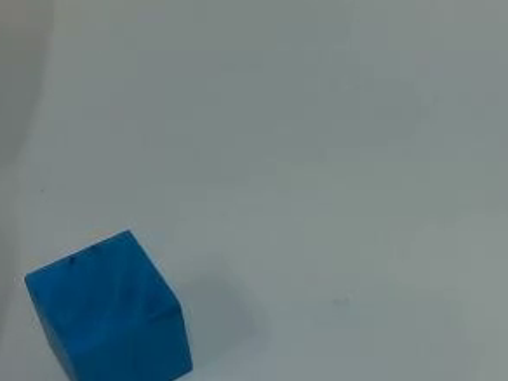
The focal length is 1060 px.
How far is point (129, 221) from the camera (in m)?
0.525
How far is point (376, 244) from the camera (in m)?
0.510
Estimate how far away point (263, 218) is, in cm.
52.3
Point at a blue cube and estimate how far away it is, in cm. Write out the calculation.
Position in the image: (108, 324)
Edges: (55, 350), (173, 291)
Apparent span = sqrt((173 - 55)^2 + (350 - 291)^2) = 132 px
Actual span: about 5.2 cm
Distance = focal length * actual span / apparent span = 1060 * 5.2 / 132 = 41.8 cm
